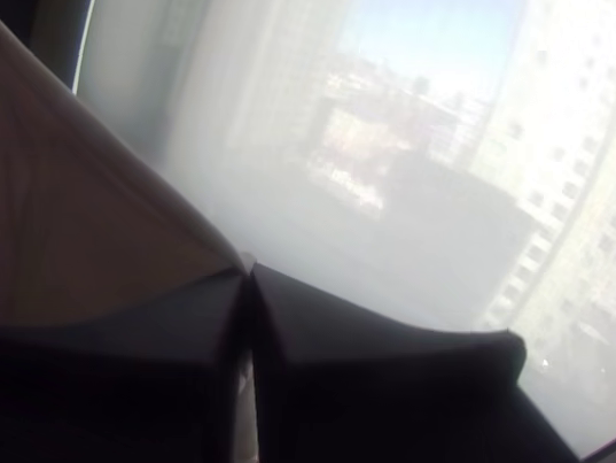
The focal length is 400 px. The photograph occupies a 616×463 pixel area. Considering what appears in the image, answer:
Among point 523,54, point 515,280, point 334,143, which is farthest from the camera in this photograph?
point 334,143

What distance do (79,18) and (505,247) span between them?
1.444 meters

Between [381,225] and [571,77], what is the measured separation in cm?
44.8

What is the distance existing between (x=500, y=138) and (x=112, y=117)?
103.8cm

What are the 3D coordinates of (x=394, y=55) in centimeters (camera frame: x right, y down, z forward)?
(16.6, -31.3, 65.9)

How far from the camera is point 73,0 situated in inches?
42.13

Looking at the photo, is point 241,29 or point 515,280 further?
point 241,29

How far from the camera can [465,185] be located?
656 millimetres

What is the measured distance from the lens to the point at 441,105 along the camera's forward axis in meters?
0.642

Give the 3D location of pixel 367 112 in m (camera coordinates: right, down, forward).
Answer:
(0.116, -0.220, 0.713)

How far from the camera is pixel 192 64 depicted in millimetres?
873

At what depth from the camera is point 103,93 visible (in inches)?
41.52

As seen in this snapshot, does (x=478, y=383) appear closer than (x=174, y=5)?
Yes

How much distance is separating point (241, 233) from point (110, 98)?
1.994 feet

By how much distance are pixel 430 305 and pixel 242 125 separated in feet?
1.817

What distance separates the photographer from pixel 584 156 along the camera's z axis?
20.80 inches

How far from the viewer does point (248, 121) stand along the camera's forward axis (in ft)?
2.756

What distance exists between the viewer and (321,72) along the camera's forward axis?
0.737m

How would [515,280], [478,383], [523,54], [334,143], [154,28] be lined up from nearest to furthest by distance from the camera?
[478,383] → [523,54] → [515,280] → [334,143] → [154,28]

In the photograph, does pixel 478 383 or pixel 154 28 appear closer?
pixel 478 383

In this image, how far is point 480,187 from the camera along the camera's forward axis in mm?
644

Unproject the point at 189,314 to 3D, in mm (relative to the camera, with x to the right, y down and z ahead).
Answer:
(-19, 14, 61)

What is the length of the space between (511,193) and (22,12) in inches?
74.66
